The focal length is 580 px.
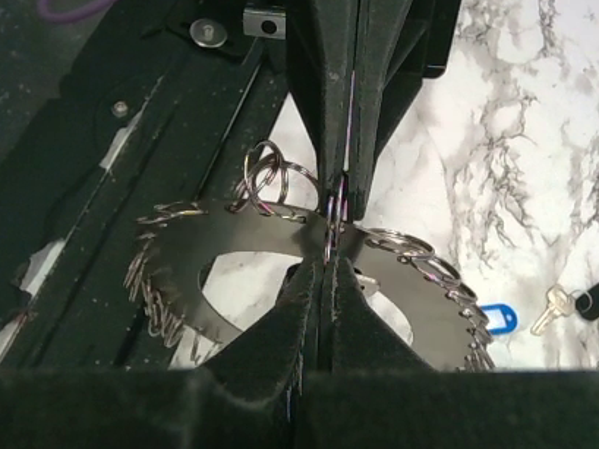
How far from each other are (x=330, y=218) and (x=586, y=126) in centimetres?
47.2

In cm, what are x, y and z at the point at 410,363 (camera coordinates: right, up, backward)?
(1.6, -2.0, -8.3)

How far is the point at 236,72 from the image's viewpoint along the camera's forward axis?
0.473 meters

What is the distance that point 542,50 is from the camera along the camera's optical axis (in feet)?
1.865

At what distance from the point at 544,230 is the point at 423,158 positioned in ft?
0.392

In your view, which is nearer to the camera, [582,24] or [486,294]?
[486,294]

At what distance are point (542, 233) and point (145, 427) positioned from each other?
48.8cm

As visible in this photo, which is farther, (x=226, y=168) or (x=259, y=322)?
(x=226, y=168)

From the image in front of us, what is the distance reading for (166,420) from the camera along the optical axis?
0.035 metres

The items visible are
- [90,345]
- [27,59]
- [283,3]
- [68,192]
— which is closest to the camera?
[283,3]

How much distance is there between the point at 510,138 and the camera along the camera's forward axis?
20.02 inches

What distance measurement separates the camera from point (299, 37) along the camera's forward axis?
7.47 inches

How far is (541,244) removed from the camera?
0.466 metres

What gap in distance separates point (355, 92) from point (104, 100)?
321 mm

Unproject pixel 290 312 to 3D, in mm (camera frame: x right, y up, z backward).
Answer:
(-1, -16, -107)

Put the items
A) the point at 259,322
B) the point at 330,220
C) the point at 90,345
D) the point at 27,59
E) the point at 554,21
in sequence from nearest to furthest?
1. the point at 259,322
2. the point at 330,220
3. the point at 90,345
4. the point at 27,59
5. the point at 554,21

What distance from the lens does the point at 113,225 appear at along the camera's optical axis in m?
0.397

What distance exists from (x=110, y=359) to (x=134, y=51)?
0.236m

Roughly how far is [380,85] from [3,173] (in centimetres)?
32.1

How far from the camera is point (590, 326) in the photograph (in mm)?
444

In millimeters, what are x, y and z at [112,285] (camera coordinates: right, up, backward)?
(-119, -39, -382)

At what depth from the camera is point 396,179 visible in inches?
18.22

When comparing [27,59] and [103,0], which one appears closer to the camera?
[103,0]
